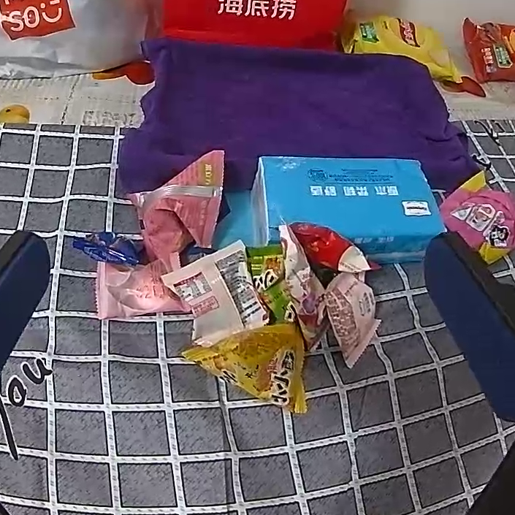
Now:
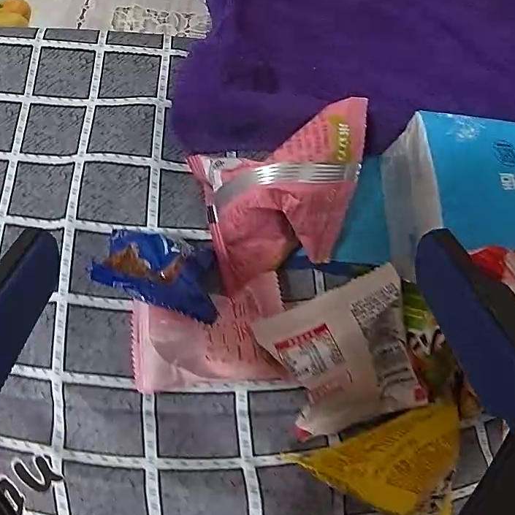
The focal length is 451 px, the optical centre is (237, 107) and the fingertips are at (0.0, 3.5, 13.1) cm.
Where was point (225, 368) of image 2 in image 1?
[147, 302]
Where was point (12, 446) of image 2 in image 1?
[22, 355]
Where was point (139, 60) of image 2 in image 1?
[100, 142]
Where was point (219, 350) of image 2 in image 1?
[144, 291]
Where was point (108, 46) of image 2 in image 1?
[81, 134]
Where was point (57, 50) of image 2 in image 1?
[49, 137]
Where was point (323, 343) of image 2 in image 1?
[200, 282]
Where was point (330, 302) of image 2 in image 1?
[205, 262]
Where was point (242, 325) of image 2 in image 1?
[156, 277]
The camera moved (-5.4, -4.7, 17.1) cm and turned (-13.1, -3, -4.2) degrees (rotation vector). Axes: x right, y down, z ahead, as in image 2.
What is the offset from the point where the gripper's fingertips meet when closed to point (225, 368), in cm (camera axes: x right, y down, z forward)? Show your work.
In image 1: (147, 302)
Lens distortion: significant, but it mostly cancels in the depth
Without the rotation = (147, 302) rotated by (13.1, 3, 4.2) degrees = (167, 182)
Parallax in y = 182 - 368 = -186 px
Pixels from centre = 182 - 107 = 75 px
Depth = (focal length × move down - pixels from centre × move ahead) / parallax = (451 × (-4.7) - 75 × 17.1) / (-186) = (-2119.7 - 1282.5) / (-186) = -3402.2 / (-186) = 18.3 cm
Right of the camera ≈ -0.6 cm
Down from the camera ≈ 12.0 cm
From the fingertips = (right, down, depth) - fingertips = (-0.6, 12.0, 18.3) - (0.0, 3.5, 13.1) = (-0.6, 8.5, 5.2) cm
Would the fingertips close on that exact spot? no
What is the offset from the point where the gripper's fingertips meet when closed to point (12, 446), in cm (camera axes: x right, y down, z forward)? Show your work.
In image 1: (22, 355)
Lens distortion: too large to triangulate
Estimated depth ≈ 14.2 cm
Right of the camera ≈ -10.3 cm
Down from the camera ≈ 15.5 cm
From the fingertips = (right, down, depth) - fingertips = (-10.3, 15.5, 14.2) - (0.0, 3.5, 13.1) = (-10.3, 12.0, 1.1) cm
Would the fingertips close on that exact spot? no
